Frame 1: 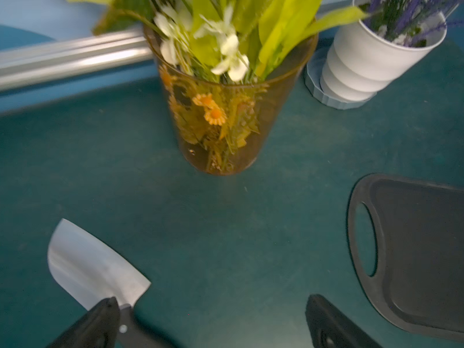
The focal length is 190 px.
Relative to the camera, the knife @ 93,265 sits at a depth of 22.8cm.
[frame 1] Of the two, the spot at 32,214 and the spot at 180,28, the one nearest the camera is the spot at 180,28.
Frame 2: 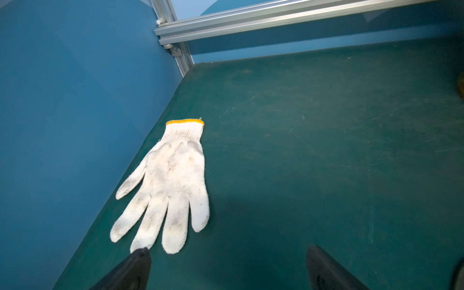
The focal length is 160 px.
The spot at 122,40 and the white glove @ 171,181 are 26.6cm apart.
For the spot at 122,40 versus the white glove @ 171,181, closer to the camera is the white glove @ 171,181.
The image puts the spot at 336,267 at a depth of 7.3cm.
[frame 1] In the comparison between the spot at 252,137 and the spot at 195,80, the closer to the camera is the spot at 195,80.
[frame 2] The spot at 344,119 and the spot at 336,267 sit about 21.8cm from each other.
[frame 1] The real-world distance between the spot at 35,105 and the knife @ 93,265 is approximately 29.6cm.
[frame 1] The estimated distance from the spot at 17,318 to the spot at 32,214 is 12.1cm.
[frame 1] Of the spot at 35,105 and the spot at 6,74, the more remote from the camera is the spot at 35,105.
